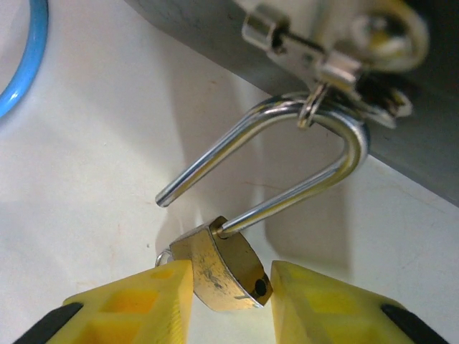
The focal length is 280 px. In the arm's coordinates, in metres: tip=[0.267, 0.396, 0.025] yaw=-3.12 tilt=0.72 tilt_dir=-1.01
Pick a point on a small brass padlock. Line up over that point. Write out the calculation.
Small brass padlock: at (222, 269)
Spot straight below the gripper: (232, 272)
Gap right in the picture: about 0.001 m
Gap up in the picture: about 0.003 m
Picture right, in the arm's axes = (cos(yaw), sin(yaw)) = (cos(-3.12), sin(-3.12)) = (-1.000, -0.022)
Picture up, in the arm's axes = (-sin(yaw), cos(yaw)) = (0.022, -1.000)
Move = gap right * picture right + gap up * picture up = 0.001 * (-1.000, -0.022) + 0.003 * (0.022, -1.000) = (-0.001, -0.003) m
New position = tip + move = (0.267, 0.396) + (-0.001, -0.003) = (0.266, 0.393) m
Distance to move = sqrt((-0.001)^2 + (-0.003)^2) = 0.003 m
Lined up before the move (within 0.02 m)? 0.003 < 0.02, so yes
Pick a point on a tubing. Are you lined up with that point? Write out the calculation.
Tubing: at (29, 58)
Spot straight below the gripper: (232, 272)
Gap right in the picture: about -0.137 m
Gap up in the picture: about 0.111 m
Picture right, in the arm's axes = (cos(yaw), sin(yaw)) = (cos(-3.12), sin(-3.12)) = (-1.000, -0.022)
Picture up, in the arm's axes = (-sin(yaw), cos(yaw)) = (0.022, -1.000)
Move = gap right * picture right + gap up * picture up = -0.137 * (-1.000, -0.022) + 0.111 * (0.022, -1.000) = (0.139, -0.108) m
New position = tip + move = (0.267, 0.396) + (0.139, -0.108) = (0.406, 0.288) m
Distance to move = sqrt(0.139^2 + (-0.108)^2) = 0.176 m
Lined up (within 0.02 m)? 0.176 >= 0.02, so no
